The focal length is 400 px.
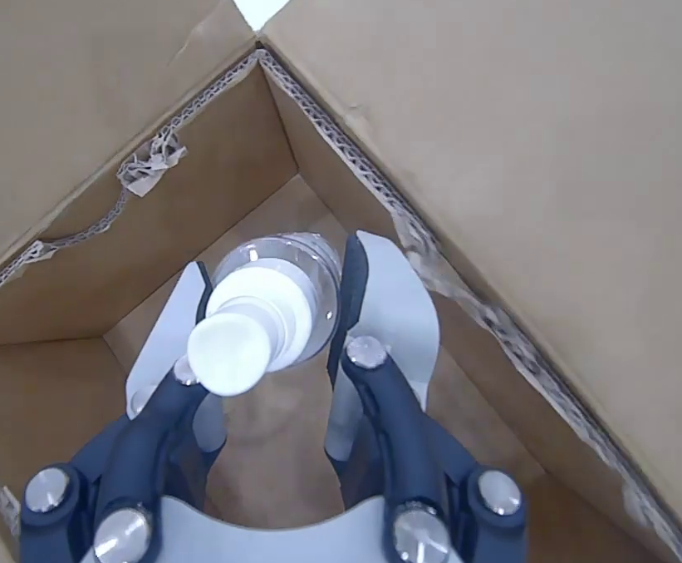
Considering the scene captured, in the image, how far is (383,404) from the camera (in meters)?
0.081

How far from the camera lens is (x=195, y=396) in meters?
0.084

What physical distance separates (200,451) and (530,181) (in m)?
0.141

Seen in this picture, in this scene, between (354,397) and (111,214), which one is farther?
(111,214)

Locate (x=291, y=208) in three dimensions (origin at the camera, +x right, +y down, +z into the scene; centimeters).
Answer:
(-4.1, -5.5, 32.3)

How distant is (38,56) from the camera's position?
0.448ft

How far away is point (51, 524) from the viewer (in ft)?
0.208

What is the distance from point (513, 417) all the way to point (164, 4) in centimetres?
28.5

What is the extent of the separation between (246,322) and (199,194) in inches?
7.67

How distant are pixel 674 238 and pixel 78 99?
0.773ft

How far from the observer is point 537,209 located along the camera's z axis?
6.08 inches

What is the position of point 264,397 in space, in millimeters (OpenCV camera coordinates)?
(-60, 93, 315)

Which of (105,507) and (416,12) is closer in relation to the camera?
(105,507)

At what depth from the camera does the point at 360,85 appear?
0.164m

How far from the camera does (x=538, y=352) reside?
162 mm

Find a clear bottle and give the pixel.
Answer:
(260,302)

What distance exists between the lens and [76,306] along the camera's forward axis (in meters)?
0.253

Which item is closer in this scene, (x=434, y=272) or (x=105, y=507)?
(x=105, y=507)
